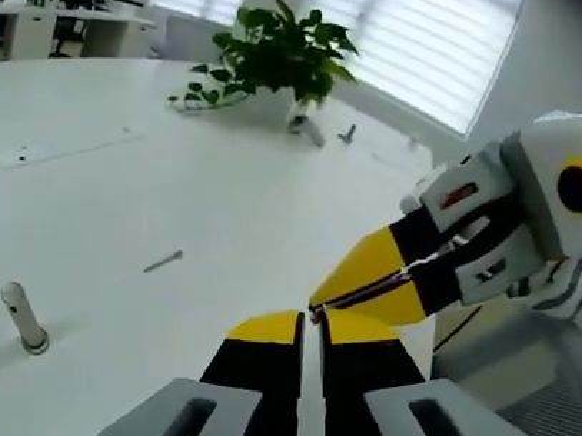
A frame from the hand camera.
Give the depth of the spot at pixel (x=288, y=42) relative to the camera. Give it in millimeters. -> 716 millimeters
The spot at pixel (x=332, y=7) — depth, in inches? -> 82.3 inches
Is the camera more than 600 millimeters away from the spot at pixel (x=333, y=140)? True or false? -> true
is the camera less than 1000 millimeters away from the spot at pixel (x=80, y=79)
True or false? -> true
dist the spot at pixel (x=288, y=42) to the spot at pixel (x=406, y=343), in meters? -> 0.751 meters
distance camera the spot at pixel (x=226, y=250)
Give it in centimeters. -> 35.9 centimeters
